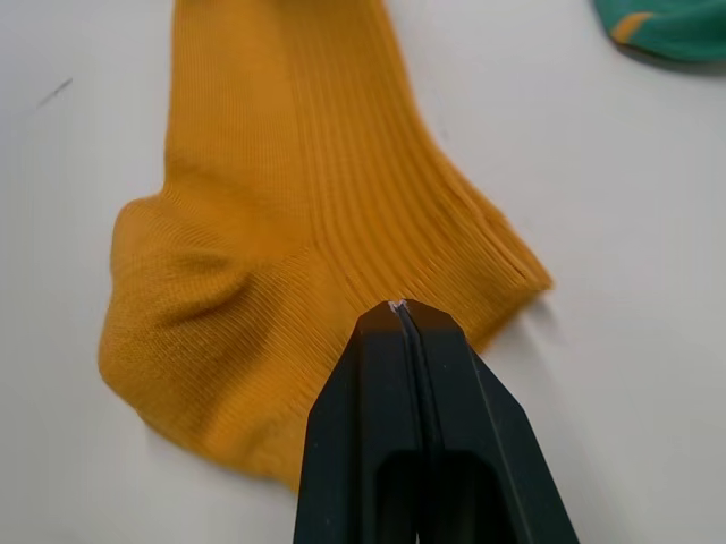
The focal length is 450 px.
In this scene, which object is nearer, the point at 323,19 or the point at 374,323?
the point at 374,323

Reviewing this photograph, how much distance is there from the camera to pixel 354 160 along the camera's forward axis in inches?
5.13

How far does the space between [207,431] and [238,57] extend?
118mm

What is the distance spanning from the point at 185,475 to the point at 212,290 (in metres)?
0.038

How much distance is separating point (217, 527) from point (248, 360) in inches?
1.29

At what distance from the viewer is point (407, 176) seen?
0.402ft

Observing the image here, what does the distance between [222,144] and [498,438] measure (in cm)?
11.2

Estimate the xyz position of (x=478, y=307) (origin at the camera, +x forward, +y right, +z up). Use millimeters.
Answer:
(102, 27, -9)

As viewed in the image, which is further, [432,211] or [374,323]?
[432,211]

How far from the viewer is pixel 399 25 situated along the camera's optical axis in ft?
0.520

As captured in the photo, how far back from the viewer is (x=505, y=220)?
10.8 centimetres

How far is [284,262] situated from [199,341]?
0.029 meters

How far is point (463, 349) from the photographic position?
7.3cm

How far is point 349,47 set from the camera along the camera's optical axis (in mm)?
153

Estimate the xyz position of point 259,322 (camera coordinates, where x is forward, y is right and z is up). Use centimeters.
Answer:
(10.2, -2.4, -1.2)

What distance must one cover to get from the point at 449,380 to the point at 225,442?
2.01 inches

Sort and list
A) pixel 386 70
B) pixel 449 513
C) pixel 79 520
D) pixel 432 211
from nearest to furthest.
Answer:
pixel 449 513 → pixel 79 520 → pixel 432 211 → pixel 386 70

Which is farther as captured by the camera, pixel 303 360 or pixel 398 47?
pixel 398 47

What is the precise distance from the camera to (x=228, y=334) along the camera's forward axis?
98 millimetres

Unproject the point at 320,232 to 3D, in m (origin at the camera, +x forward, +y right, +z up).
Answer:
(0.120, -0.011, 0.010)

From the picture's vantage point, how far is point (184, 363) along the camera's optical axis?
0.092 metres

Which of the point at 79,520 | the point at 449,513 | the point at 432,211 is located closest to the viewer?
the point at 449,513

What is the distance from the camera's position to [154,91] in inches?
5.57
